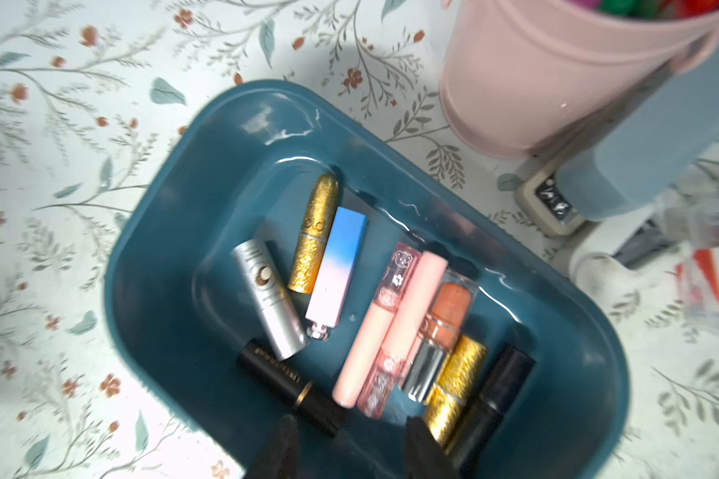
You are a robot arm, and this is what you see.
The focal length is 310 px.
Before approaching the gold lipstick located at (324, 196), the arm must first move two centimetres left and three centimetres up.
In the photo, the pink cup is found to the right of the gripper.
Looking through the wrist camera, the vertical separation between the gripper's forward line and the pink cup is ten centimetres up.
